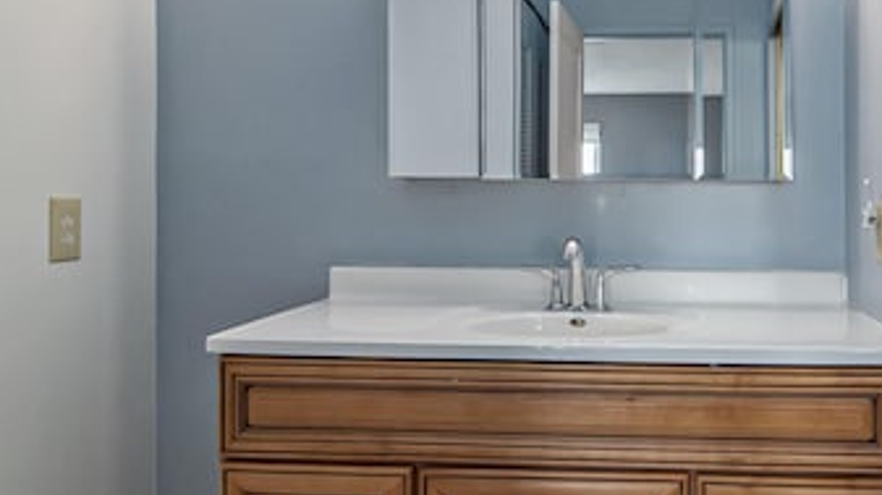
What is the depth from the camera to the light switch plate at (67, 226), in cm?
196.4
